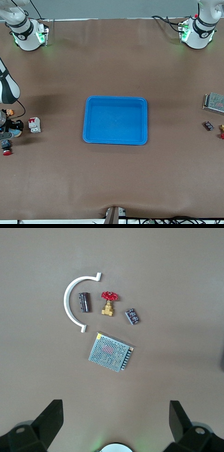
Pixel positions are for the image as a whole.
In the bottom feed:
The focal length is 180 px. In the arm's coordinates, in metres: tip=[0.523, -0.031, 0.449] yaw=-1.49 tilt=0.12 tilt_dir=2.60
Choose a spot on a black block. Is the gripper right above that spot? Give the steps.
Black block: pixel (132, 316)
Where the gripper would land: (134, 335)
Offset right in the image ~ -0.003 m
Offset up in the image ~ 0.063 m
Image right, in the arm's axes = (cos(yaw), sin(yaw)) = (cos(-1.49), sin(-1.49)) = (0.081, -0.997)
Image up, in the arm's axes = (-sin(yaw), cos(yaw)) = (0.997, 0.081)
Move = offset right * image right + offset up * image up = -0.003 * (0.081, -0.997) + 0.063 * (0.997, 0.081) = (0.063, 0.008) m
Target = tip + move = (0.523, -0.031) + (0.063, 0.008) = (0.586, -0.023) m
Length of the move = sqrt(0.063**2 + 0.008**2) = 0.064 m
Lined up (within 0.02 m)? 0.064 >= 0.02, so no
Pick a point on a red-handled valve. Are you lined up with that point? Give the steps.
Red-handled valve: pixel (109, 303)
Where the gripper would land: (134, 335)
Offset right in the image ~ -0.077 m
Offset up in the image ~ 0.106 m
Image right, in the arm's axes = (cos(yaw), sin(yaw)) = (cos(-1.49), sin(-1.49)) = (0.081, -0.997)
Image up, in the arm's axes = (-sin(yaw), cos(yaw)) = (0.997, 0.081)
Move = offset right * image right + offset up * image up = -0.077 * (0.081, -0.997) + 0.106 * (0.997, 0.081) = (0.099, 0.085) m
Target = tip + move = (0.523, -0.031) + (0.099, 0.085) = (0.622, 0.054) m
Length of the move = sqrt(0.099**2 + 0.085**2) = 0.130 m
Lined up (within 0.02 m)? 0.130 >= 0.02, so no
